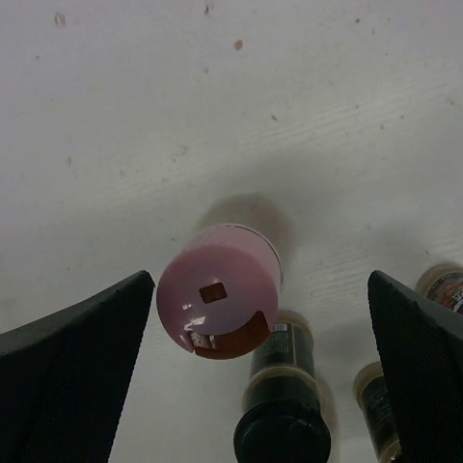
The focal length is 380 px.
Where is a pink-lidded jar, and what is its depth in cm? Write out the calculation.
Position in the image: (219, 288)
Opposite edges: (180, 253), (268, 334)
Span in pixels = √((268 − 180)² + (334 − 253)²) = 120 px
True span ≈ 4.5 cm
Depth = focal length × true span / span in pixels = 380 × 4.5 / 120 = 14.2 cm
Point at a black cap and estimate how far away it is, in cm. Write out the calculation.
Position in the image: (285, 431)
Opposite edges: (235, 431), (328, 431)
Span in pixels = 328 − 235 = 93 px
True span ≈ 3.9 cm
Depth = focal length × true span / span in pixels = 380 × 3.9 / 93 = 15.9 cm
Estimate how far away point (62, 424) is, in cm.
8.7
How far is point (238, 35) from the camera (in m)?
0.22
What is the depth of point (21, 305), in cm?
25.9
